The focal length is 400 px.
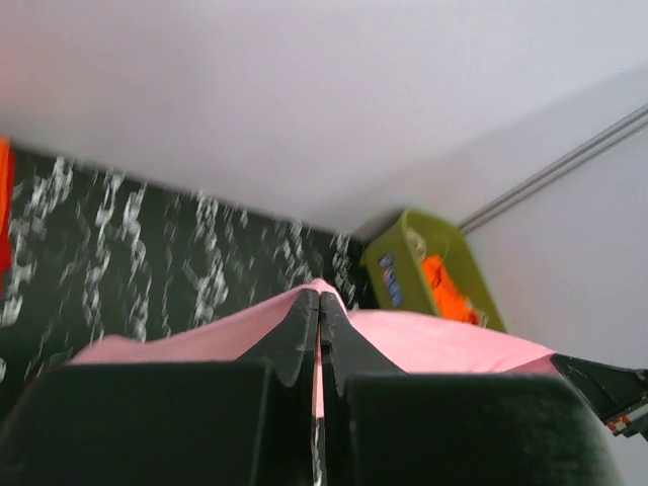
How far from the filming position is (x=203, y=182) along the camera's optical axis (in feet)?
2.401

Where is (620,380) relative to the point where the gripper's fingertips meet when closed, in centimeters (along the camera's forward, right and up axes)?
(27.9, 32.5, -12.7)

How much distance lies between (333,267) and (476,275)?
380mm

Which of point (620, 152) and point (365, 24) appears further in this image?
point (620, 152)

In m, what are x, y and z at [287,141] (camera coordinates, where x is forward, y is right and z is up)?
(0.679, -0.066, 0.181)

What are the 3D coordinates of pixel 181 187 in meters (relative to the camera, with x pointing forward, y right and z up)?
(0.732, -0.267, 0.110)

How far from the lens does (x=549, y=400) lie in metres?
0.032

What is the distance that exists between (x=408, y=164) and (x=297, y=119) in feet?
0.876

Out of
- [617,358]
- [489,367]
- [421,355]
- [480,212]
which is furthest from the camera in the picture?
[480,212]

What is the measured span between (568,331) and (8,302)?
3.218 ft

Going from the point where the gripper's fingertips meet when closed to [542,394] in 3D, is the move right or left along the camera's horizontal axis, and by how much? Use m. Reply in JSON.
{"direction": "right", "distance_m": 0.020}

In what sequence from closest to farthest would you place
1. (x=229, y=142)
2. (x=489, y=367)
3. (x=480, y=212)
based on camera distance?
(x=489, y=367)
(x=229, y=142)
(x=480, y=212)

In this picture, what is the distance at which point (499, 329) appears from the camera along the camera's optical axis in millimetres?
932

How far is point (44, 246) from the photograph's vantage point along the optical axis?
21.00 inches

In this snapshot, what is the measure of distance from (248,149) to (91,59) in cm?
25.7

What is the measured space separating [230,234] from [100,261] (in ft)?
0.787

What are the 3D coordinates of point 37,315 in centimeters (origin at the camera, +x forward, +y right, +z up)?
(48.9, -36.1, -8.6)

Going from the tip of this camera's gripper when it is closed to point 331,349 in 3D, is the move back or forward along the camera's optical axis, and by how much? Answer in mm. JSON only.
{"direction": "back", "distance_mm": 63}

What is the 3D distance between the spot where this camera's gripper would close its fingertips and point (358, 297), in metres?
0.772

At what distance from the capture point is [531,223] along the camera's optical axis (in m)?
0.930

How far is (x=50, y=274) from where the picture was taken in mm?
520

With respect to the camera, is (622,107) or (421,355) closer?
(421,355)

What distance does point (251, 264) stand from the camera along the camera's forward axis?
754 mm

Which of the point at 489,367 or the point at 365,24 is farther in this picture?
the point at 365,24

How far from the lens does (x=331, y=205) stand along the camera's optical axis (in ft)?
2.867

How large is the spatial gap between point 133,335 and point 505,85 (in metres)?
0.703

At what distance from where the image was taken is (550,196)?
907 mm
